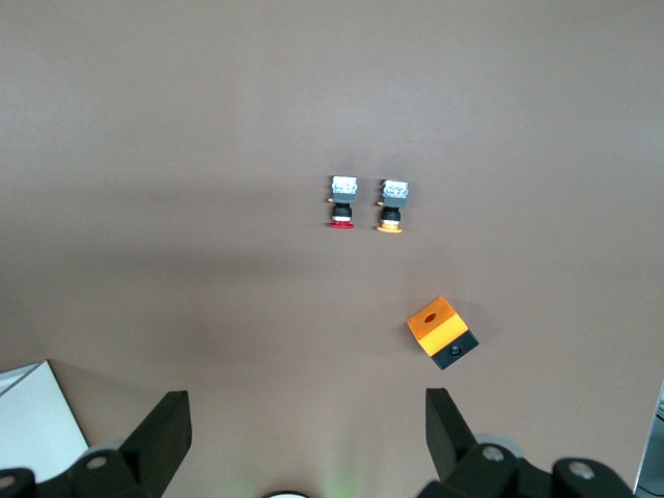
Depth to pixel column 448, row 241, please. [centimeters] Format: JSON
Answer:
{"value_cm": 63.3}
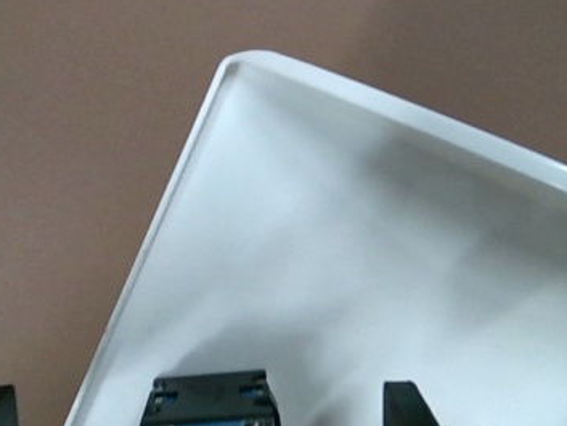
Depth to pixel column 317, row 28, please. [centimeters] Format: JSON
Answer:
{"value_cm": 30.7}
